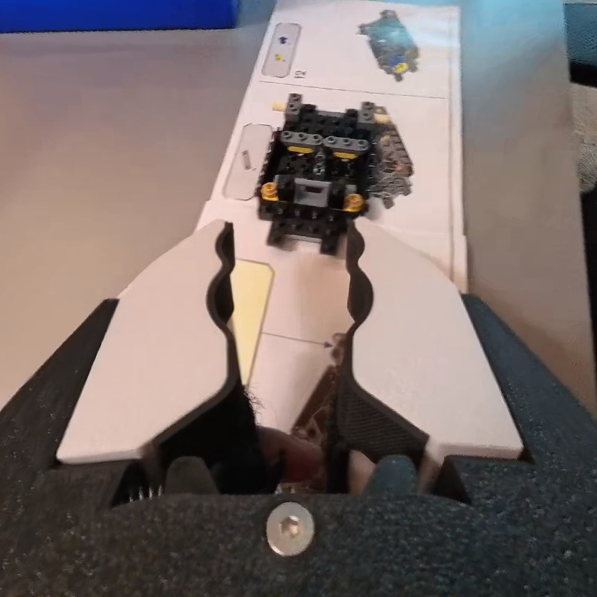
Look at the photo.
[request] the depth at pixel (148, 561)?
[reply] 0.051 metres
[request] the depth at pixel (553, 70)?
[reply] 0.235 metres
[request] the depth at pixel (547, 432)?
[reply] 0.068 metres
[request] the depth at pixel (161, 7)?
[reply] 0.242 metres
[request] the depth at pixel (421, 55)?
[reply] 0.242 metres
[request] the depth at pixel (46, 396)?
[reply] 0.073 metres
